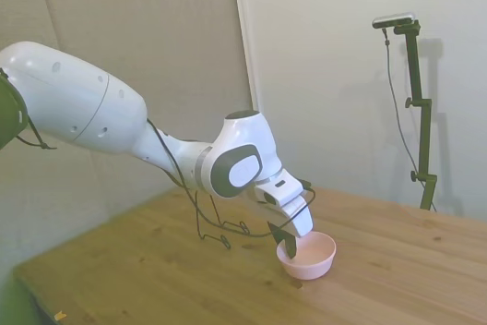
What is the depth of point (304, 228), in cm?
69.3
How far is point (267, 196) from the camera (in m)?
0.692
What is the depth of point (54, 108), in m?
0.430
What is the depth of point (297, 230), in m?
0.687
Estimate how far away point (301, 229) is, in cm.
68.9
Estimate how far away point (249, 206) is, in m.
0.834
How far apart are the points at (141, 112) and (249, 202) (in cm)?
39.0
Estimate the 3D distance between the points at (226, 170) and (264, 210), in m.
0.201
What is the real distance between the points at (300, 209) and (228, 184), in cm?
15.6
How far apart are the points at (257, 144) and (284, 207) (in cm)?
12.9
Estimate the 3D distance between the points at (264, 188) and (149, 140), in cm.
22.8
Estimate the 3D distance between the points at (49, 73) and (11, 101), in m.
0.058
